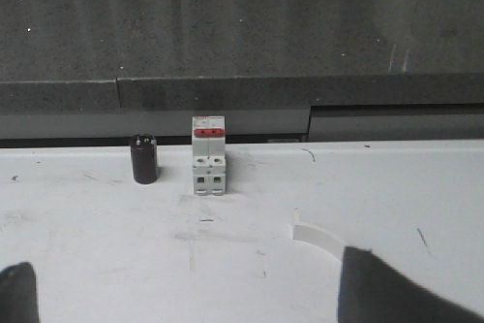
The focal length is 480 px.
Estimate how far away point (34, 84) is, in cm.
54.8
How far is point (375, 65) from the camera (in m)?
0.54
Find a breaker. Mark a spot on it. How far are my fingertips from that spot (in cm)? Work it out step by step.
Where the fingertips would meet: at (194, 296), depth ≈ 11.7 cm
Breaker: at (208, 156), depth ≈ 50.5 cm
Ahead = object depth − fingertip depth = 50.5 − 11.7 = 38.8 cm
Right of the fingertips ≈ 2.5 cm
Down from the fingertips ≈ -4.1 cm
Total distance = √(ahead² + right² + down²) = √(38.8² + 2.5² + (-4.1)²) = 39.1 cm
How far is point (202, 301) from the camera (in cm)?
41.8
